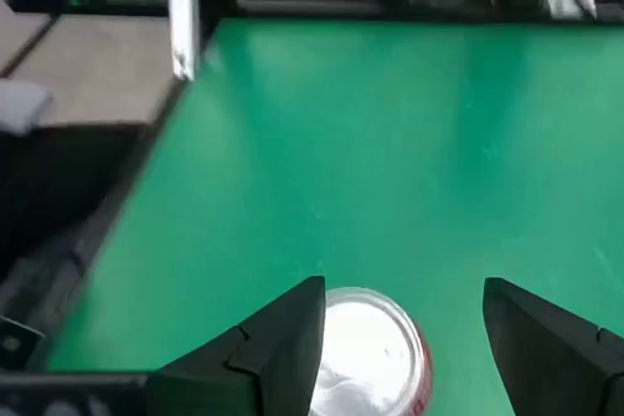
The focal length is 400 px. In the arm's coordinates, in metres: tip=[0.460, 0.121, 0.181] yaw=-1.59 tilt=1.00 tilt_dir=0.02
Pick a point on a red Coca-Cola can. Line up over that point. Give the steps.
Red Coca-Cola can: pixel (374, 384)
Spot straight below the gripper: (407, 358)
Error right in the image: about -0.012 m
Error up in the image: about -0.009 m
Image right, in the arm's axes = (cos(yaw), sin(yaw)) = (cos(-1.59), sin(-1.59)) = (-0.019, -1.000)
Image up, in the arm's axes = (-sin(yaw), cos(yaw)) = (1.000, -0.019)
Move = error right * image right + error up * image up = -0.012 * (-0.019, -1.000) + (-0.009) * (1.000, -0.019) = (-0.009, 0.012) m
Target = tip + move = (0.460, 0.121) + (-0.009, 0.012) = (0.451, 0.133) m
Distance to move = sqrt((-0.009)^2 + 0.012^2) = 0.015 m
Lined up to begin with (within 0.02 m)? 0.015 < 0.02, so yes
